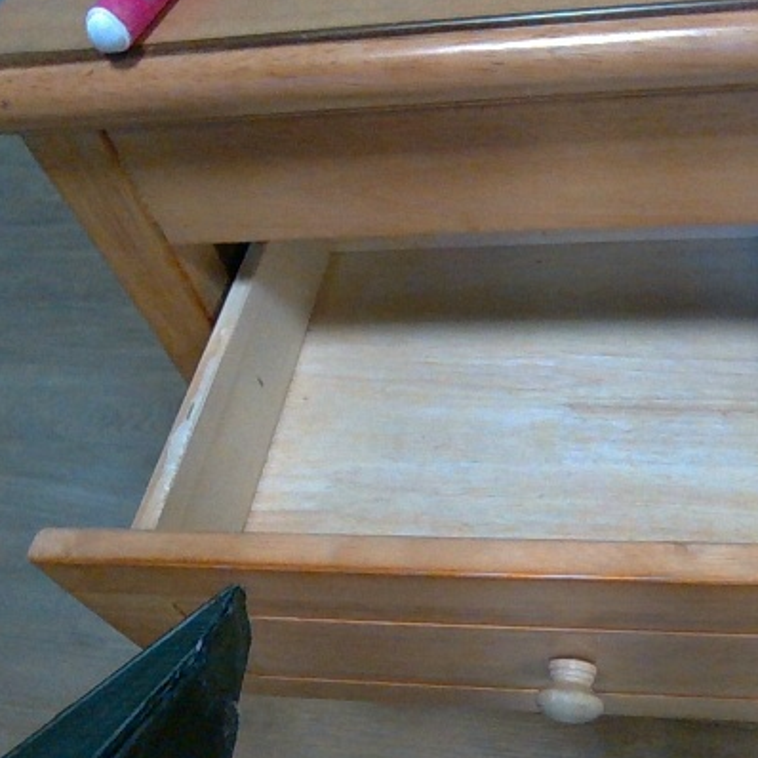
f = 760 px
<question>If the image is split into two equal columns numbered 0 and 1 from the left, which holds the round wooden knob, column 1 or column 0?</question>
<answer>column 1</answer>
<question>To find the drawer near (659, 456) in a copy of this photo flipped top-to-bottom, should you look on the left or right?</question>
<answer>right</answer>
